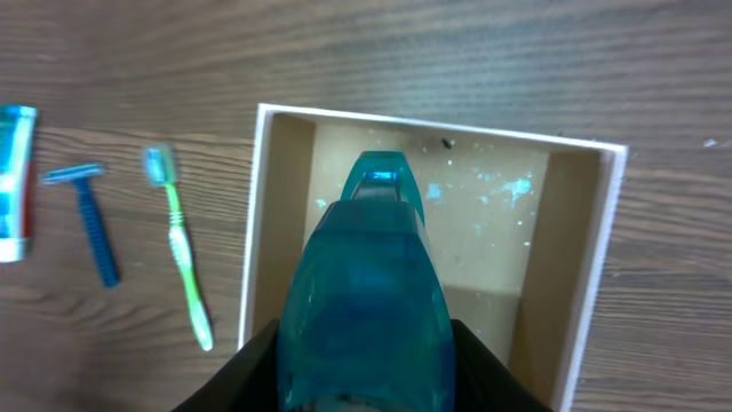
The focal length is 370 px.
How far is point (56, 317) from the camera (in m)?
0.366
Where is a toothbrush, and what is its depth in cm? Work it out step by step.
Position in the image: (158, 153)
Edges: (155, 144), (199, 343)
Size in the image = √((199 - 155)² + (343 - 144)²) = 204 px
Real size ≈ 18.2 cm
Depth = focal length · real size / size in the image = 370 · 18.2 / 204 = 33.0 cm
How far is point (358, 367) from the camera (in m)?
0.068
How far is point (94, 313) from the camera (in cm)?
35.9
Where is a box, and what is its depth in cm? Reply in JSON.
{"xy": [519, 189], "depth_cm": 28.2}
